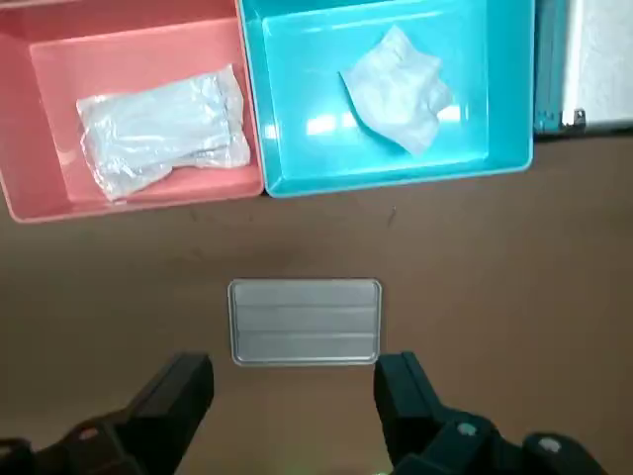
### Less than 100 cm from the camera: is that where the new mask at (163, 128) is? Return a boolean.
True

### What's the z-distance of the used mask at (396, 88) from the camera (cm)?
51.0 cm.

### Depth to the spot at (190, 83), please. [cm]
51.5 cm.

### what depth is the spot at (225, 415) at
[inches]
25.7 in.

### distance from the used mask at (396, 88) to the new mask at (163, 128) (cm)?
32.0 cm.

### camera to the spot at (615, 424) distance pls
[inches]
25.5 in.

